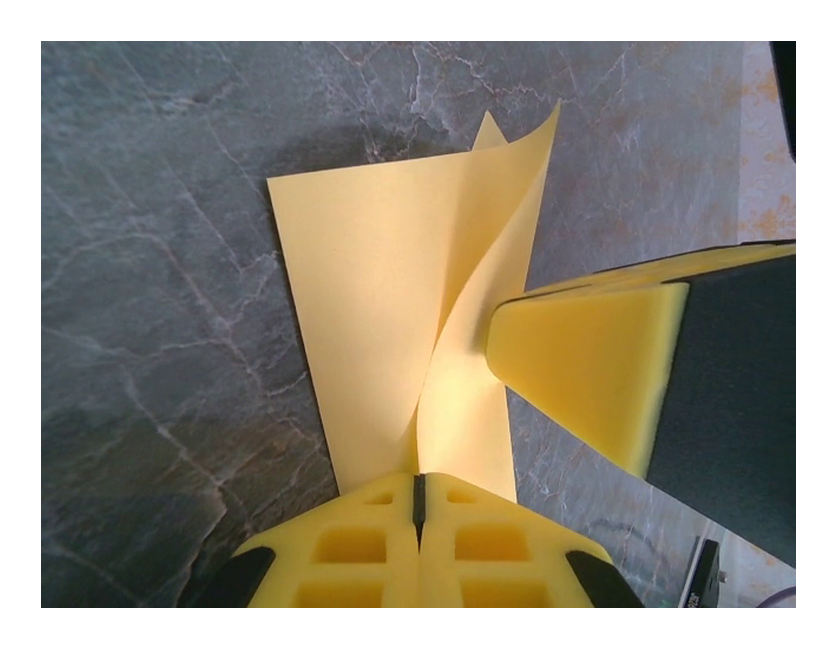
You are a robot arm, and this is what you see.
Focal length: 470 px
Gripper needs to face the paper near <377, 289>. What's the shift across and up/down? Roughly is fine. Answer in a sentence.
Go 8mm left and 40mm up.
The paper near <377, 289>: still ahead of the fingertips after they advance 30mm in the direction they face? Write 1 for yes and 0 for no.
0
